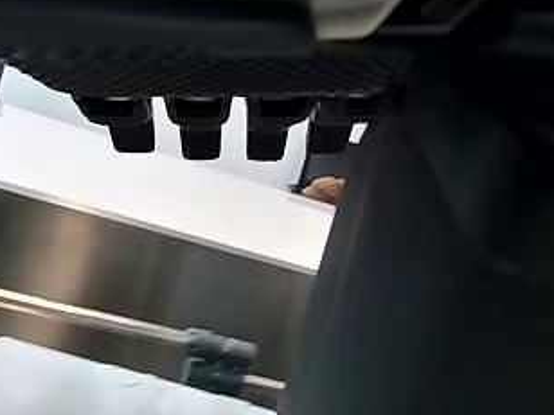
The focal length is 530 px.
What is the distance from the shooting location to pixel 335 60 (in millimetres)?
62

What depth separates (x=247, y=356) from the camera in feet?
0.87

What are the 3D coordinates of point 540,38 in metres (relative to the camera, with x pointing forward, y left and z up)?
(0.054, -0.024, 0.015)

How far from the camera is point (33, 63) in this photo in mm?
62

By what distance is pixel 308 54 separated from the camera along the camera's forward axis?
61 mm

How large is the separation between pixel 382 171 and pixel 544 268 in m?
0.02

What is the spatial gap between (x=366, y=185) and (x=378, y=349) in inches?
0.76

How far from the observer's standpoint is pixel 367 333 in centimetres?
6.4

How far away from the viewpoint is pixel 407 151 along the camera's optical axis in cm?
5.9

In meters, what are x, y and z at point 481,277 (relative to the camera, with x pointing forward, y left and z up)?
(0.053, -0.019, -0.007)

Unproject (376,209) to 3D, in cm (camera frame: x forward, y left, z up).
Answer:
(6.3, -1.1, 0.0)

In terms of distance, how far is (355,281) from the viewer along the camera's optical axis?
0.07 metres

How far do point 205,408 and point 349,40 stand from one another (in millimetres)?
151

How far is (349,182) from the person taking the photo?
76 mm

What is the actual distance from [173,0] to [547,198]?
3.8 centimetres

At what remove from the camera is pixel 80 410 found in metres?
0.16
